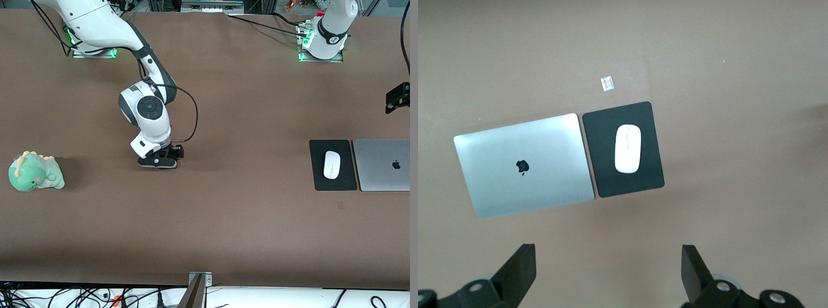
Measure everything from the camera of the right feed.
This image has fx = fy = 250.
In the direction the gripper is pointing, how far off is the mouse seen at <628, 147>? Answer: 16.8 inches
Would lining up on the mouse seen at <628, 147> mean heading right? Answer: yes
